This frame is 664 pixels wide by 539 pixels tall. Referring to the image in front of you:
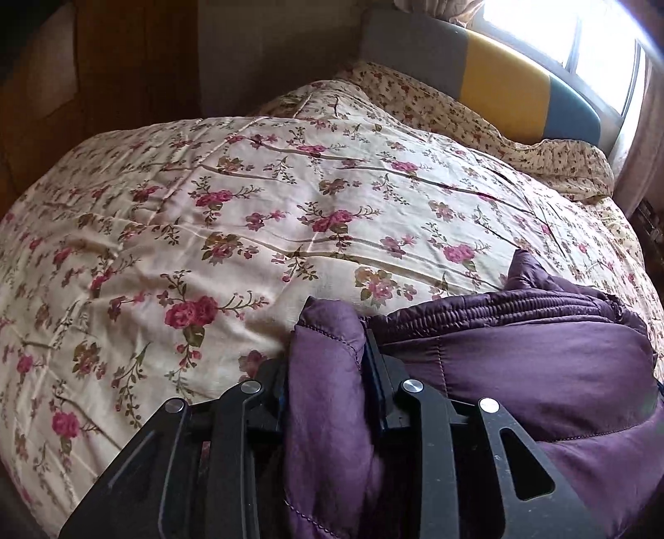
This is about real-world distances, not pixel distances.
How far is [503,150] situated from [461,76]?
30.2 centimetres

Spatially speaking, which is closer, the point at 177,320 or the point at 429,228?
the point at 177,320

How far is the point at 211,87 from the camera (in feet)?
3.504

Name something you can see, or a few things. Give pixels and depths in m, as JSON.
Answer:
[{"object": "puffy purple jacket", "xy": [539, 365], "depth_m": 0.090}, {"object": "flowery quilt", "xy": [248, 216], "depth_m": 0.177}]

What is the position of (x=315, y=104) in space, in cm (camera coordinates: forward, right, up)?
(43.6, -3.2, 35.3)

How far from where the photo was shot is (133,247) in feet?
0.491

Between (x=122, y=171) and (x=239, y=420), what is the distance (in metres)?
0.346

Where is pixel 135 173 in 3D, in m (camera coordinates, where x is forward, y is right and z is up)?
(0.221, -0.234, 0.124)

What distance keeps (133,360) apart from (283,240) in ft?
0.392

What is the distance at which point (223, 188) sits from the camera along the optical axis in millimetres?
194

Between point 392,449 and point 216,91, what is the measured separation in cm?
166.9

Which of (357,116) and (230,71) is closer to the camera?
(357,116)

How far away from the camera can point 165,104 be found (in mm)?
880

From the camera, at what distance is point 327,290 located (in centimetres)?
13.9

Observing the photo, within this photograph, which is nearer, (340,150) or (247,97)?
(340,150)

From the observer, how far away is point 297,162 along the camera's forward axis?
231mm

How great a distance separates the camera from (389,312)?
133 millimetres

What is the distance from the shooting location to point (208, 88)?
3.517 ft
